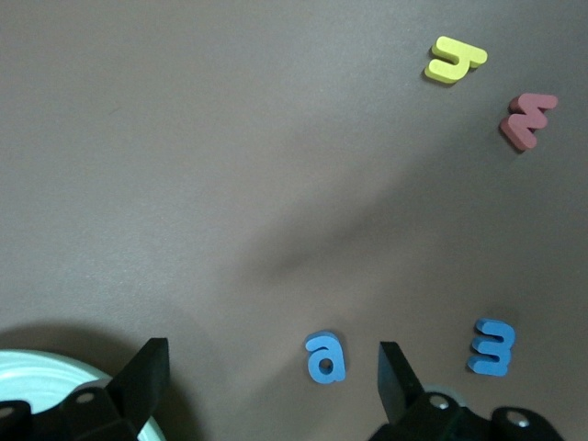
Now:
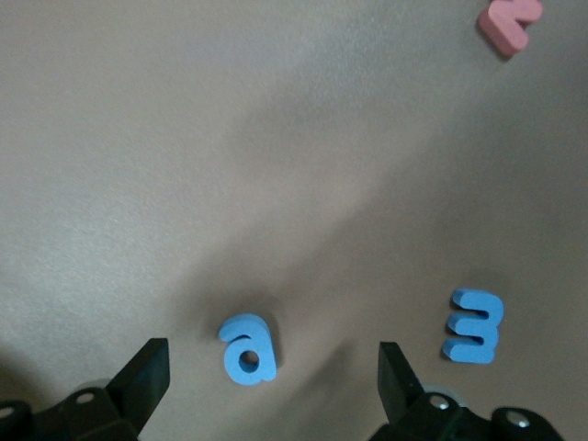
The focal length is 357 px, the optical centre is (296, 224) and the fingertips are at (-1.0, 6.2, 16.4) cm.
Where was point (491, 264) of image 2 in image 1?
[505, 301]
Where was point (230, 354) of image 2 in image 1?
[312, 360]
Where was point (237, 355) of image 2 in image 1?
[317, 361]
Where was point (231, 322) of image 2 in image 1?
[315, 337]
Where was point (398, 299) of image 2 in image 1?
[435, 325]
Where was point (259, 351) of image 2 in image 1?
[333, 359]
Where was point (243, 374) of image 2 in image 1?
[321, 375]
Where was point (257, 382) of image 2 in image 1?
[331, 382]
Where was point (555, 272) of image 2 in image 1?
[555, 309]
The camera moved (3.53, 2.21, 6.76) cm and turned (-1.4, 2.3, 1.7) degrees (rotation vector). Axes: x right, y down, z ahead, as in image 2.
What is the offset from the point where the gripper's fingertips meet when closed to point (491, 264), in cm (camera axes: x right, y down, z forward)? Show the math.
Same point in image 1: (505, 301)
Lens distortion: small
Without the rotation = (505, 301) rotated by (1.4, -2.3, -1.7) degrees = (487, 284)
Parallax in y = 284 - 264 = 20 px
Pixels from centre = 284 - 224 = 60 px
Depth = (focal length * move down - pixels from centre * move ahead) / parallax = (357 * 2.21 - 60 * 6.76) / 20 = (788.97 - 405.6) / 20 = 383.37 / 20 = 19.2 cm
Right of the camera = (x - centre x) * depth / focal length = (491 - 296) * 19.2 / 357 = 10.5 cm
Down from the camera = (y - centre y) * depth / focal length = (264 - 224) * 19.2 / 357 = 2.2 cm
From the fingertips = (right, down, depth) - fingertips = (10.5, 2.2, 19.2) - (-1.0, 6.2, 16.4) = (11.5, -4.0, 2.8) cm
Is that point where the fingertips would close? no
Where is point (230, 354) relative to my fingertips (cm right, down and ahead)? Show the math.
Same point in image 1: (312, 360)
Lens distortion: small
Without the rotation = (312, 360) rotated by (1.4, -2.3, -1.7) degrees = (301, 350)
Parallax in x = 301 - 230 = 71 px
Pixels from centre = 301 - 296 = 5 px
Depth = (focal length * move right - pixels from centre * move ahead) / parallax = (357 * 3.53 - 5 * 6.76) / 71 = (1260.21 - 33.8) / 71 = 1226.41 / 71 = 17.3 cm
Right of the camera = (x - centre x) * depth / focal length = (230 - 296) * 17.3 / 357 = -3.2 cm
Down from the camera = (y - centre y) * depth / focal length = (354 - 224) * 17.3 / 357 = 6.3 cm
From the fingertips = (right, down, depth) - fingertips = (-3.2, 6.3, 17.3) - (-1.0, 6.2, 16.4) = (-2.2, 0.1, 0.9) cm
Is that point where the fingertips would close? maybe
